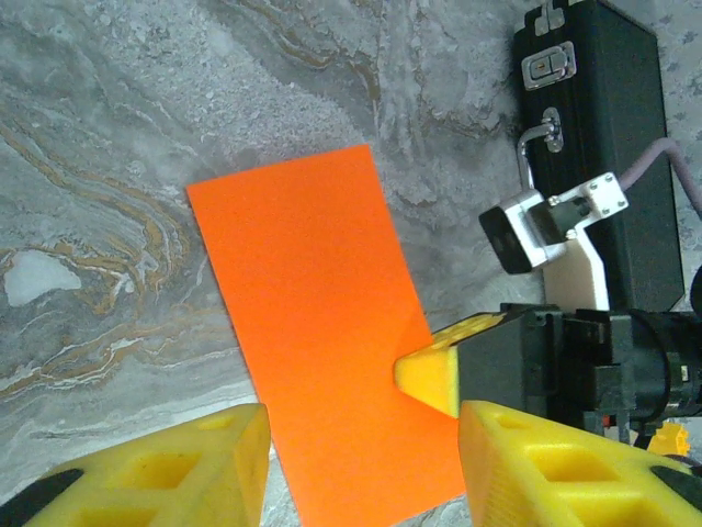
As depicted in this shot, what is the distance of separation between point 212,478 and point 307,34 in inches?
9.04

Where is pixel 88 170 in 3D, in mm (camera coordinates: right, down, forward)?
(-101, -35, 160)

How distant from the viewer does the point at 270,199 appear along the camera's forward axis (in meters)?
0.205

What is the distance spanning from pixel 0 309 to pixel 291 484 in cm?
14.1

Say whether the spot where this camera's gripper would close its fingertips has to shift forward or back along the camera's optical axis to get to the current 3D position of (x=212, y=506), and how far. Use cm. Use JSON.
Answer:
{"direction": "back", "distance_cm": 3.2}

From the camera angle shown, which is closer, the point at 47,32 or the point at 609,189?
the point at 47,32

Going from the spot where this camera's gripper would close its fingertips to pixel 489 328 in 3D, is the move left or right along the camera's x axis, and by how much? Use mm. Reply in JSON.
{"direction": "right", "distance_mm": 63}

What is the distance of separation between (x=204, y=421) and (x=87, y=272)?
109 mm

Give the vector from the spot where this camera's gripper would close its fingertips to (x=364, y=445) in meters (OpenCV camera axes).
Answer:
(0.003, 0.058, 0.128)

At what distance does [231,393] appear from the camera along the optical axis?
7.59 inches

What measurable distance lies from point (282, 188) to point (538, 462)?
0.554 feet

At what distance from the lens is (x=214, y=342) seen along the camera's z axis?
7.44 inches

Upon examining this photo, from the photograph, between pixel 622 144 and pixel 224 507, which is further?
pixel 622 144

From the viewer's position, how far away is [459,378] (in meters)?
0.204

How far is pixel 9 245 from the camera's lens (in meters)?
0.144

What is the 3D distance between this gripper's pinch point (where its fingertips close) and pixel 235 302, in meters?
0.117

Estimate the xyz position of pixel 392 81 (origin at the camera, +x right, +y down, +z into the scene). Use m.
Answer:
(0.023, -0.116, 0.273)

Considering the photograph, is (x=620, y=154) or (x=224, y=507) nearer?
(x=224, y=507)

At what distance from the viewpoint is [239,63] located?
0.204 meters

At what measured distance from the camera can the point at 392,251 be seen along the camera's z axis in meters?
0.237

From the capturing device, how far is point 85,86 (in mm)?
161

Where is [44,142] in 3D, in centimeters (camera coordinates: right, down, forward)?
(-11.1, -4.3, 15.2)

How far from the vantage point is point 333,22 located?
0.244 m

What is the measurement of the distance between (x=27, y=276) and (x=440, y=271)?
22.7 centimetres

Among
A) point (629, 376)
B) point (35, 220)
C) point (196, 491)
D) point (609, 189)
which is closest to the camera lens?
point (196, 491)

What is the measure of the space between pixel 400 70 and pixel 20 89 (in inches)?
8.15

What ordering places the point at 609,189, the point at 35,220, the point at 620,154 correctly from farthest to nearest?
the point at 620,154 → the point at 609,189 → the point at 35,220
